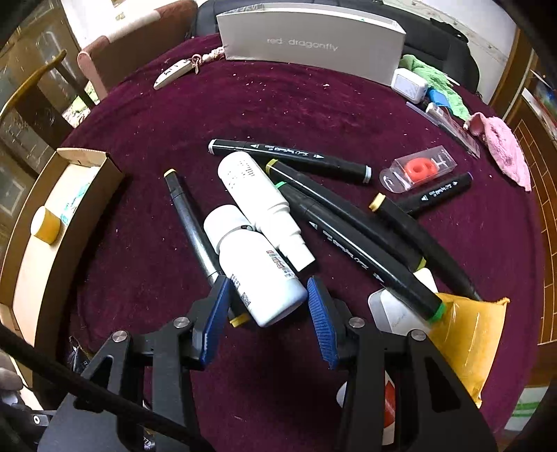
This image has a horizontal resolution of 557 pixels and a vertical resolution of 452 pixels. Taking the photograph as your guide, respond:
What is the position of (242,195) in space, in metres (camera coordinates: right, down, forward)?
(-0.017, -0.023, 0.147)

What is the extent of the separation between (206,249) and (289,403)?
0.123m

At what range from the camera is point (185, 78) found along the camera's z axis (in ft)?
0.933

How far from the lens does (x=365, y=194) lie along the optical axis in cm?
16.6

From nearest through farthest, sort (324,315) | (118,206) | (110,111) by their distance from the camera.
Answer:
(324,315) → (118,206) → (110,111)

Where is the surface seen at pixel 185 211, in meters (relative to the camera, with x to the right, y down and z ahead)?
(-0.064, -0.014, 0.159)

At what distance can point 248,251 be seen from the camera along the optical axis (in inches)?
4.79

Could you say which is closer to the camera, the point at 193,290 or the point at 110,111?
the point at 193,290

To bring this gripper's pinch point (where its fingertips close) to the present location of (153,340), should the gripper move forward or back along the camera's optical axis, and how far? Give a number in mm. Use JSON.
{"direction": "back", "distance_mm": 62}

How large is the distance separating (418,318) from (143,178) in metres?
0.267

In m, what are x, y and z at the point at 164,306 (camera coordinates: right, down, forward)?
(-0.079, 0.059, 0.142)

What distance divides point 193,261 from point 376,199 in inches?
5.55

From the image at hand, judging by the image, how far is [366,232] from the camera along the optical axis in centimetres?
14.2

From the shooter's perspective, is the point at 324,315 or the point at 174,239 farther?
the point at 174,239

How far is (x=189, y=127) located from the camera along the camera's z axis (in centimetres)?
22.1

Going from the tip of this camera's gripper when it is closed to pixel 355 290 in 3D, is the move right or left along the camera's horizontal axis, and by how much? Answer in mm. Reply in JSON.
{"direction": "right", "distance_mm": 60}

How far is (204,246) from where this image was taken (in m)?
0.145

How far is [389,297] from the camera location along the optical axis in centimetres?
11.1

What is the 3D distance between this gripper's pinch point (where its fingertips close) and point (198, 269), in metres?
0.058

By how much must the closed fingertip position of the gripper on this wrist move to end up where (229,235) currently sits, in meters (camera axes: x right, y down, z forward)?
(-0.024, -0.032, 0.001)

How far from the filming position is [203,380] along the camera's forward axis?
0.118m

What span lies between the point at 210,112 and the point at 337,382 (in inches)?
11.71

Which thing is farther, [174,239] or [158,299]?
[174,239]

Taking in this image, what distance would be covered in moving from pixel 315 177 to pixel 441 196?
12.2cm

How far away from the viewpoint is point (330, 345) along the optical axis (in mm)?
71

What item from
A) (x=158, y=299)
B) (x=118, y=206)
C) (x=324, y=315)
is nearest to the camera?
(x=324, y=315)

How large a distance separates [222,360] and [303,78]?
0.336m
